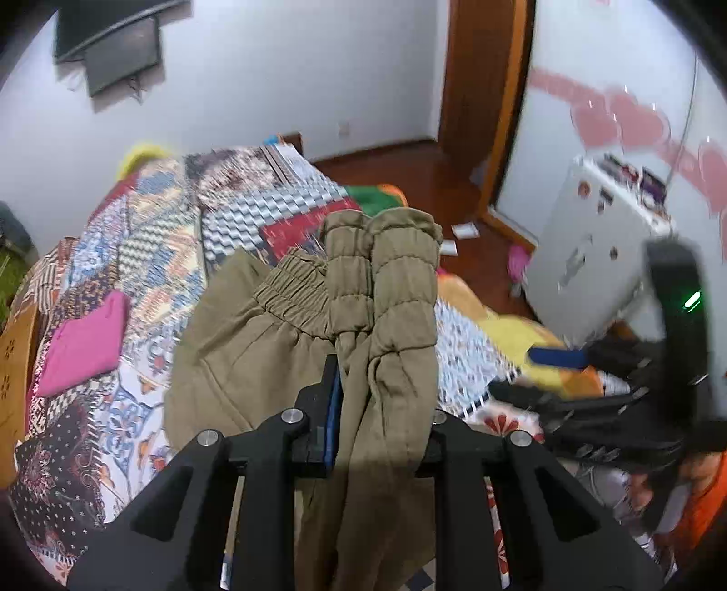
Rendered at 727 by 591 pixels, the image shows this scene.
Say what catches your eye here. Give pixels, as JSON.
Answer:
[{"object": "olive-green pants", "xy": [382, 309]}, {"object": "bedspread", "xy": [150, 255]}, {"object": "folded pink garment", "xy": [82, 346]}]

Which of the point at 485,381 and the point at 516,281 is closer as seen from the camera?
the point at 485,381

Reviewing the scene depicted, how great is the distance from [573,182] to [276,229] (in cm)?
81.2

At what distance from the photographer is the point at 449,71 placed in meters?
1.54

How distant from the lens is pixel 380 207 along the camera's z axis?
1.480ft

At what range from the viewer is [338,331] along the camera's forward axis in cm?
10.0

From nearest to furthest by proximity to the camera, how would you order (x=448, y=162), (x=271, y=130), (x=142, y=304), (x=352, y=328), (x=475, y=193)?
(x=352, y=328), (x=142, y=304), (x=271, y=130), (x=475, y=193), (x=448, y=162)

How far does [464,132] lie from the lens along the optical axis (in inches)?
69.71

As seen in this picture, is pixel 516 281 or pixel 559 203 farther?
pixel 516 281

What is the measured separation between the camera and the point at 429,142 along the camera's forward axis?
2.14 meters

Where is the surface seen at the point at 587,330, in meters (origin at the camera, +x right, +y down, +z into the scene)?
(0.698, 0.115, 0.663)

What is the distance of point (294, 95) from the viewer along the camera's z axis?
1295 millimetres

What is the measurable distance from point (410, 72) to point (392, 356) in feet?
7.30

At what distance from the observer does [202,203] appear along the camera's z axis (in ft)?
1.46

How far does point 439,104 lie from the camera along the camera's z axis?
5.952 feet

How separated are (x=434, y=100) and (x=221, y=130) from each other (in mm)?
1645

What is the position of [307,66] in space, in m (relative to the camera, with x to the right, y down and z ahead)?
(-0.330, -1.305, 1.191)

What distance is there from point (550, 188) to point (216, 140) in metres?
1.68
